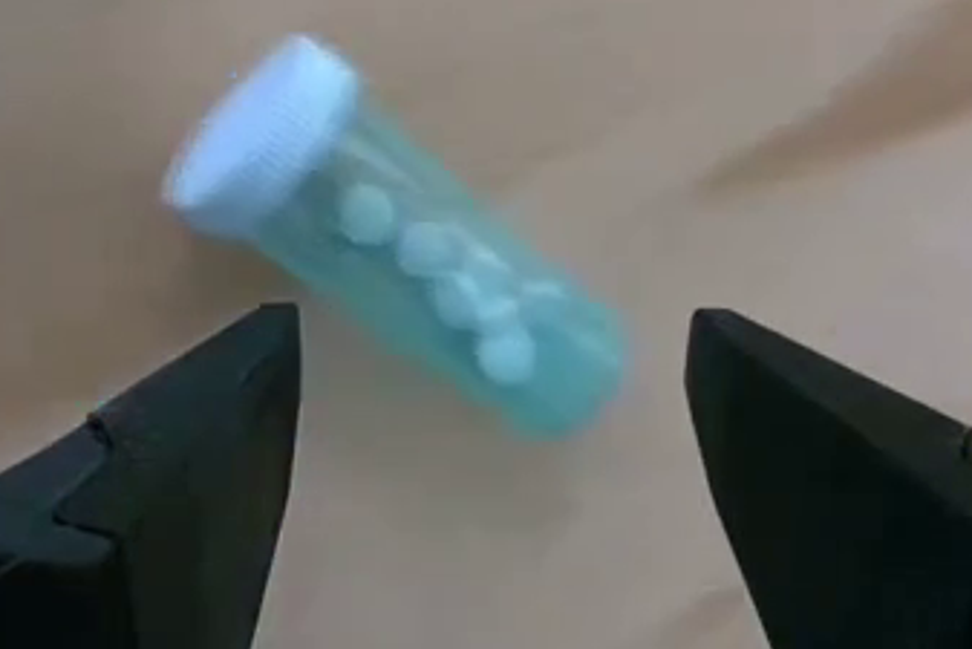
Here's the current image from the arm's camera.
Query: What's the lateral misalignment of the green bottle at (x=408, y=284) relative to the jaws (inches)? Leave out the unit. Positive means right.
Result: -0.5
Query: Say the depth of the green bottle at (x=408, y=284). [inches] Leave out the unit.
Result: 5.2
